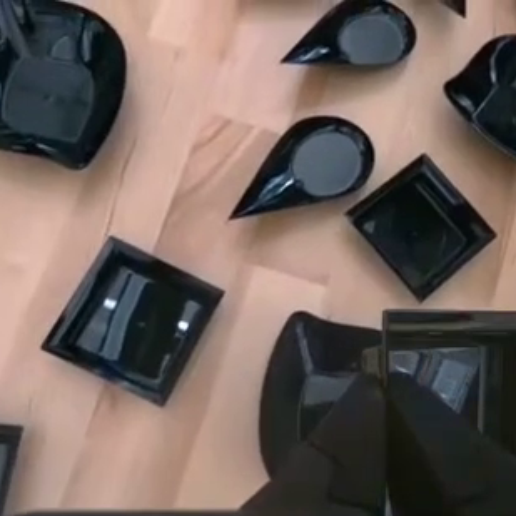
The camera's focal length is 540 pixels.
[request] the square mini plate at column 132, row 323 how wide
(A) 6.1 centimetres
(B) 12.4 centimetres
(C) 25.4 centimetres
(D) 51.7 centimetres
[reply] A
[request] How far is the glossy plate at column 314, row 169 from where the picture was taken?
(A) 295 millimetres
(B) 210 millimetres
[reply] A
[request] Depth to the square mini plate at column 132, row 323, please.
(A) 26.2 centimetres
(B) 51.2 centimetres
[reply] A
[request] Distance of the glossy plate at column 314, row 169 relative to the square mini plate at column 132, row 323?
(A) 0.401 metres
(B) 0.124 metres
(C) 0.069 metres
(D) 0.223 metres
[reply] B
